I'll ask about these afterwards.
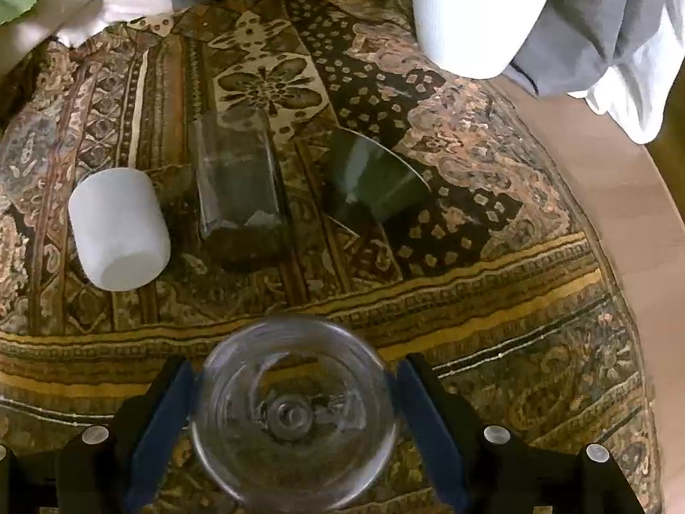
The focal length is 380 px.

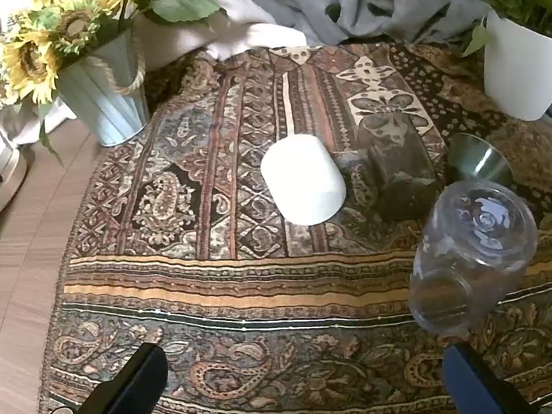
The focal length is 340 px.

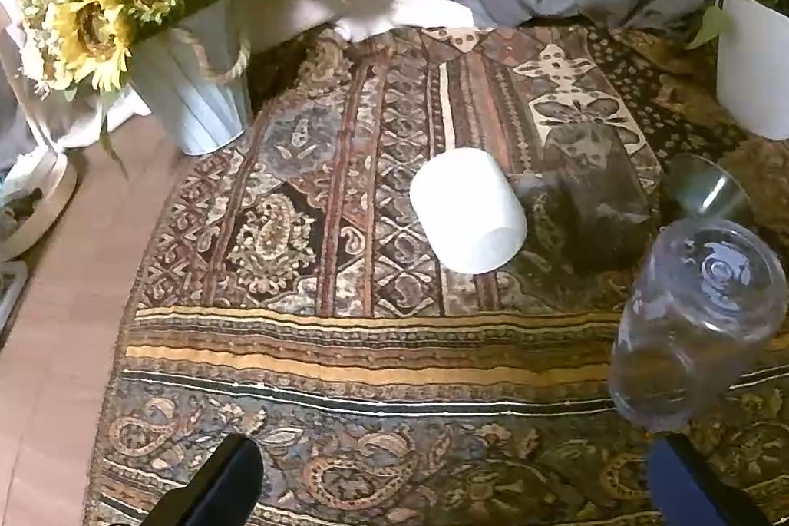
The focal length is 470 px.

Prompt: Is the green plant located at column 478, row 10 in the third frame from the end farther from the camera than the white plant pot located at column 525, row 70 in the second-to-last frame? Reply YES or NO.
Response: NO

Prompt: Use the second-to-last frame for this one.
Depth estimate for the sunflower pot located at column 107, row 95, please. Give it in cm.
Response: 36.3cm

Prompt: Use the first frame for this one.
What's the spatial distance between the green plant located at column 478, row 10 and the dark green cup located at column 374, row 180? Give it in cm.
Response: 20.2cm

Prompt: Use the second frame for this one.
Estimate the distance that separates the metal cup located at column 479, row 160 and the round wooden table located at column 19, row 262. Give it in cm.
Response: 57.7cm

